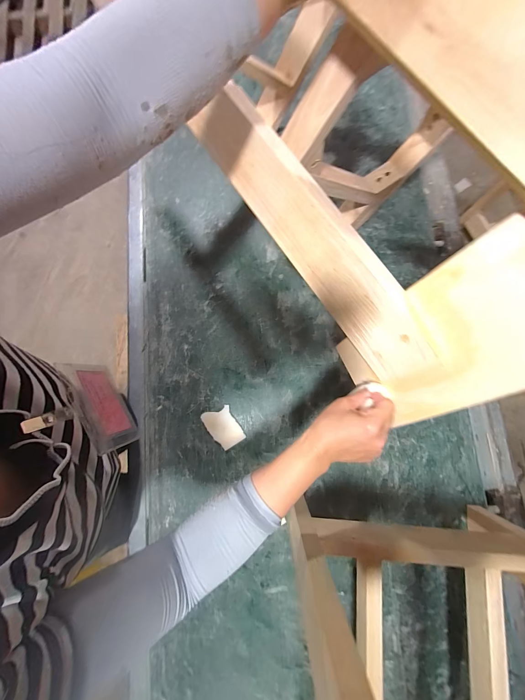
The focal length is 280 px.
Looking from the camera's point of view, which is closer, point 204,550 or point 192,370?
point 204,550

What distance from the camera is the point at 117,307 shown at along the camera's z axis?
1578mm

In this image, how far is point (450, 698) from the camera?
593 mm

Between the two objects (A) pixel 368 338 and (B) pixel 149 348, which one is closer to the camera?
(A) pixel 368 338

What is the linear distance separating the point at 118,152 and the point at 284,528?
29.60 inches

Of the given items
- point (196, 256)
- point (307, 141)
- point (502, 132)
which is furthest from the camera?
point (196, 256)

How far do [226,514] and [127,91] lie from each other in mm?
406

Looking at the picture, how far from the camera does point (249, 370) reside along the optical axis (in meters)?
0.713

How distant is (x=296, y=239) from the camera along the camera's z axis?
362 mm

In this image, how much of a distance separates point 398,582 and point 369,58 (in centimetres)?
94.0

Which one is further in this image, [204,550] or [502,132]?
[204,550]

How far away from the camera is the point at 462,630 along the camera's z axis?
0.619m

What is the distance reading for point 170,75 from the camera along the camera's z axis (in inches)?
8.64

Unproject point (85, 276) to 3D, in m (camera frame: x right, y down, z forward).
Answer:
(-1.025, -0.426, 1.593)

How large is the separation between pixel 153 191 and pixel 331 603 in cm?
97.8

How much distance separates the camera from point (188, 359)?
72.3 cm

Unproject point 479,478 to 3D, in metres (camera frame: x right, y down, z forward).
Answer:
(0.530, 0.314, 0.673)

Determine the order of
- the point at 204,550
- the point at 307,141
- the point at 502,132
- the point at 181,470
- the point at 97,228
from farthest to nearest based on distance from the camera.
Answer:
1. the point at 97,228
2. the point at 181,470
3. the point at 307,141
4. the point at 204,550
5. the point at 502,132

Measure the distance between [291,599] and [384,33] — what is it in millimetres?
925

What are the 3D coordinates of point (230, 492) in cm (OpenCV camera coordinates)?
(-3.8, 17.1, 33.2)

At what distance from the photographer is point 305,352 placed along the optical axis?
72.1cm

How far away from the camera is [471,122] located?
22.2cm

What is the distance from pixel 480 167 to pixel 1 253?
2.788m
